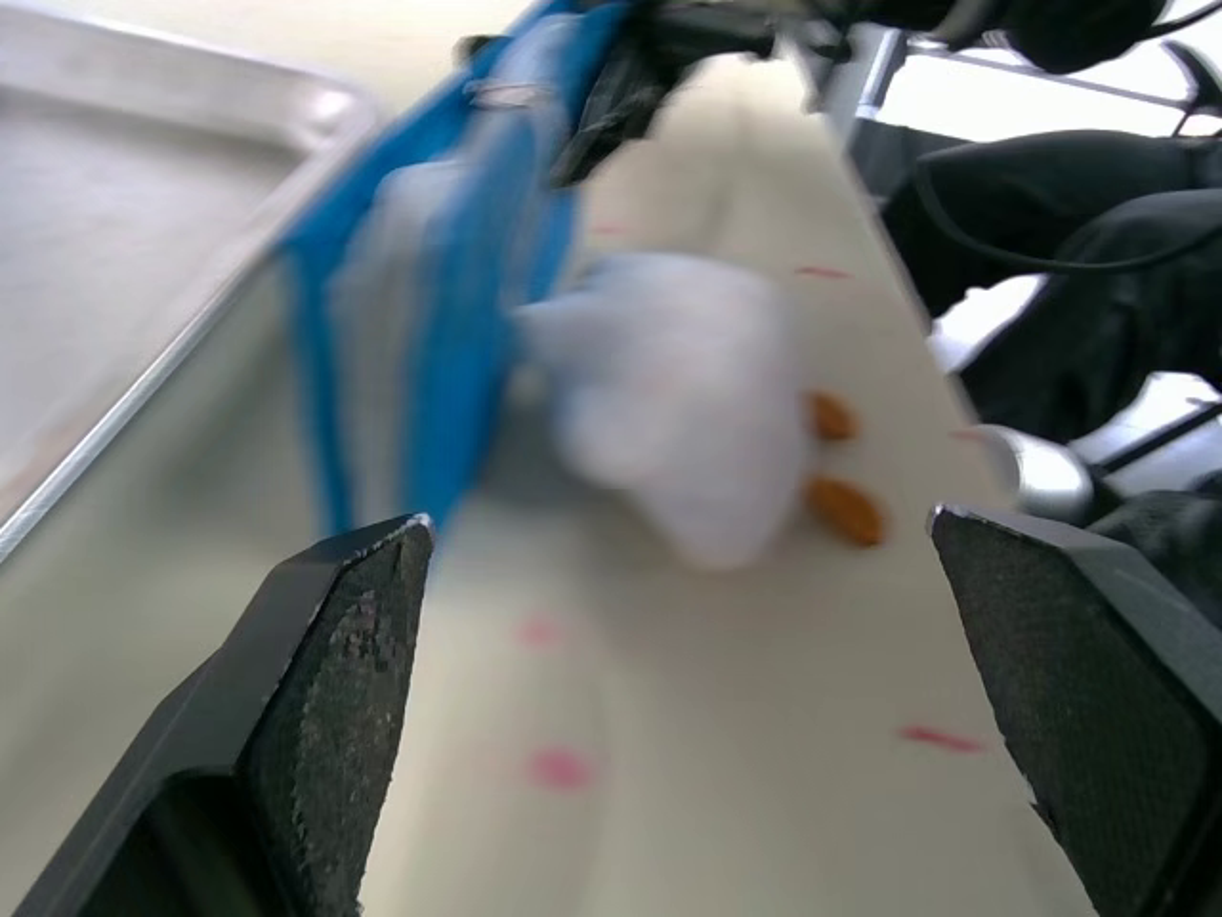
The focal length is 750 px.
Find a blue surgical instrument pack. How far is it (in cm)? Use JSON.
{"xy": [449, 258], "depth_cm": 12.5}
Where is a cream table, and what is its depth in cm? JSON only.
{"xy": [671, 765], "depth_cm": 14.8}
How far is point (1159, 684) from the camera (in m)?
0.061
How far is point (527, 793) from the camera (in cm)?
14.0
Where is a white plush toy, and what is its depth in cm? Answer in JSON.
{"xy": [697, 425], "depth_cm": 16.8}
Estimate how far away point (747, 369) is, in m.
0.176
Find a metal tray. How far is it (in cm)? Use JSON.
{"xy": [136, 211], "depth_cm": 24.7}
